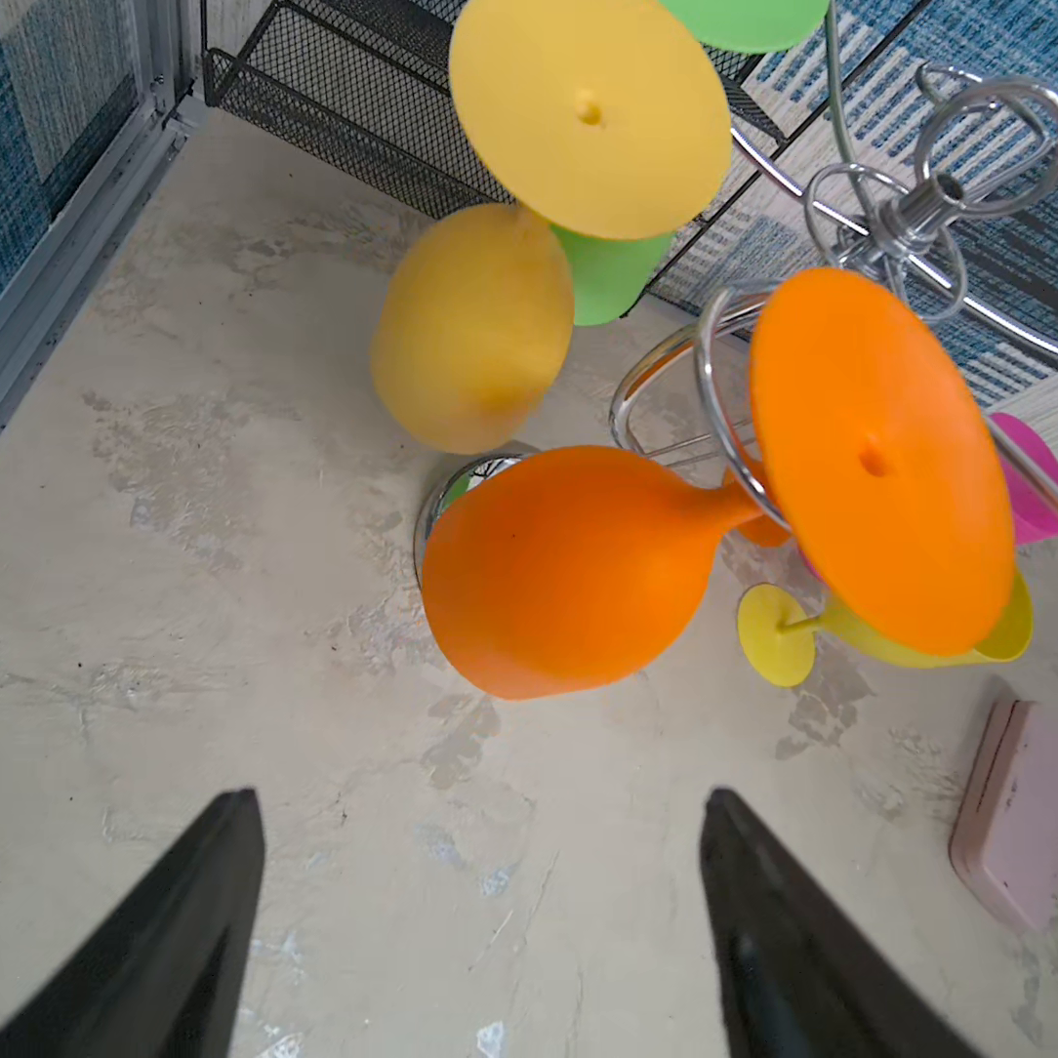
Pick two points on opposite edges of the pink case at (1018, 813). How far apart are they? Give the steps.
Real size ≈ 16.6 cm
Endpoints: (992, 912), (1047, 710)
Size in pixels = √((1047 − 992)² + (912 − 710)²) = 209 px
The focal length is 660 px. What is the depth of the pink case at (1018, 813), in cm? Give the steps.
Distance from the camera = focal length × real size / size in pixels = 660 × 16.6 / 209 = 52.4 cm
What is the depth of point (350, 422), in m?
0.472
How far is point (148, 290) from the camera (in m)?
0.457
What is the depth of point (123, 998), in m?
0.062
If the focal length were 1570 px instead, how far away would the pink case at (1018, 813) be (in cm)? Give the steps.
Distance from the camera = focal length × real size / size in pixels = 1570 × 16.6 / 209 = 124.7 cm
